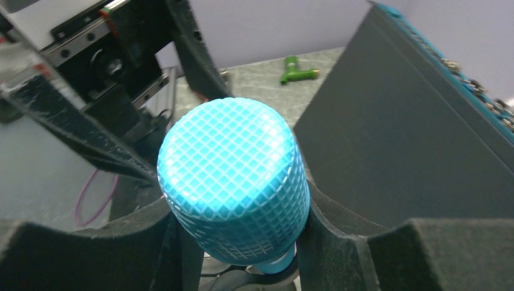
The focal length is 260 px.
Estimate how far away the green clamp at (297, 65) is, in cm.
74.8
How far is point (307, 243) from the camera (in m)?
0.096
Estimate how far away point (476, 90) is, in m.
0.281
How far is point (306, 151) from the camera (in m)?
0.544
